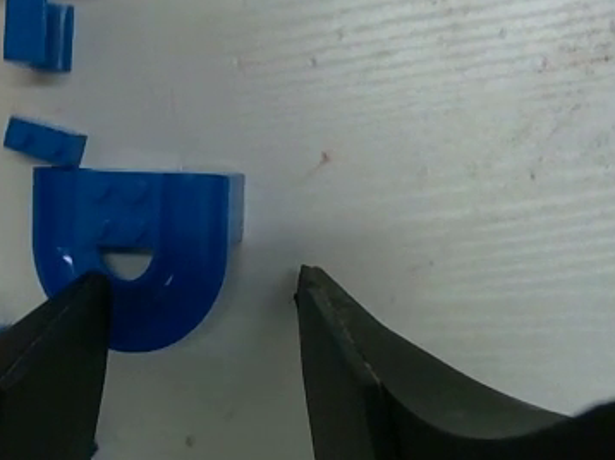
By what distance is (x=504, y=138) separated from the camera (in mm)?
150

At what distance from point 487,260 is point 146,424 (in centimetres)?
8.7

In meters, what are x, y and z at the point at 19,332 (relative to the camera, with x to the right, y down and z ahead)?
(-0.045, 0.016, 0.102)

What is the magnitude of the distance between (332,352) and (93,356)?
51 millimetres

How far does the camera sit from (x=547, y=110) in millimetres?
149

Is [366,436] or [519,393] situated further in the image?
[519,393]

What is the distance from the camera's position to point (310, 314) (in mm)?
128

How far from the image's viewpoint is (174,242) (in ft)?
0.471

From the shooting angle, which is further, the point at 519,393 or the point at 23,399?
the point at 519,393

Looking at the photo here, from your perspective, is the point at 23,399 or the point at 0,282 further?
the point at 0,282

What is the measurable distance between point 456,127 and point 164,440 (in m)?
0.099

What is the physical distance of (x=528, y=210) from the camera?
0.496 feet

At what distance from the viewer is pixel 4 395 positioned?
0.078 metres

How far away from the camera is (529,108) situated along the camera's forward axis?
149 mm

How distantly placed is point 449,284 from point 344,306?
43 millimetres

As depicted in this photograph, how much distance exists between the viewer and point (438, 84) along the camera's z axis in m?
0.150

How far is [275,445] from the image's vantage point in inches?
6.28

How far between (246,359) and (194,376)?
0.013m

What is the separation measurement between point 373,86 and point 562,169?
1.71 inches

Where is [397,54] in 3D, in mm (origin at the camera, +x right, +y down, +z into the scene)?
(19, -39, 150)

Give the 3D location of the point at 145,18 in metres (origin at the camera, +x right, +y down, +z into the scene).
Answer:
(-0.038, -0.049, 0.152)
